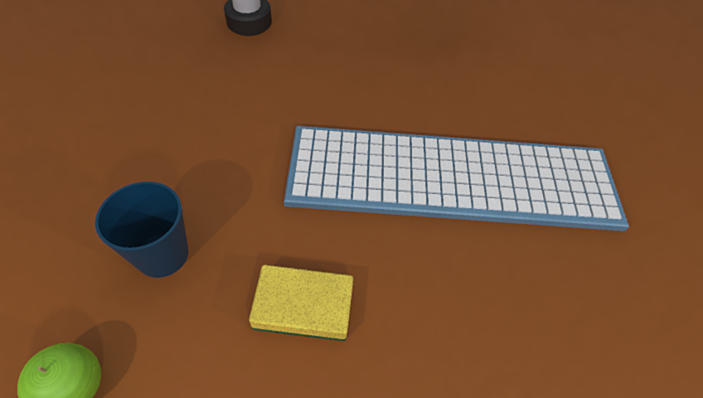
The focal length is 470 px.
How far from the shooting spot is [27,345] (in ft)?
1.570

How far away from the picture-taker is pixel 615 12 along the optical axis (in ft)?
2.896

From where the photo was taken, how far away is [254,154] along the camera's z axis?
63.9 centimetres

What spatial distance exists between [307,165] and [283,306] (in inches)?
7.81

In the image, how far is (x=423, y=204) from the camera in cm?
58.7

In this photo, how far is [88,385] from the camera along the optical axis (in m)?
0.423

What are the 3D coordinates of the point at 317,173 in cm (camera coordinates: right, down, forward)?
(-4.4, -3.3, 60.4)

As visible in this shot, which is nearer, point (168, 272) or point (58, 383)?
point (58, 383)

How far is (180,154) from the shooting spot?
632mm

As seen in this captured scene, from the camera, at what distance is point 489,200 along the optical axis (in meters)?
0.594

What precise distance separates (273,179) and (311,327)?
21.8 cm

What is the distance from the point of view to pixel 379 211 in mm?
588

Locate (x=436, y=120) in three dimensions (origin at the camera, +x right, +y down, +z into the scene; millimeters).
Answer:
(126, -116, 694)

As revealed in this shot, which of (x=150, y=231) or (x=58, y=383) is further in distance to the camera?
(x=150, y=231)

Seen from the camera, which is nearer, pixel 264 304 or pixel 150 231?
pixel 264 304

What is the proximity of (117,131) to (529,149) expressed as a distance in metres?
0.572

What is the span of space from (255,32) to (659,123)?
0.654 metres
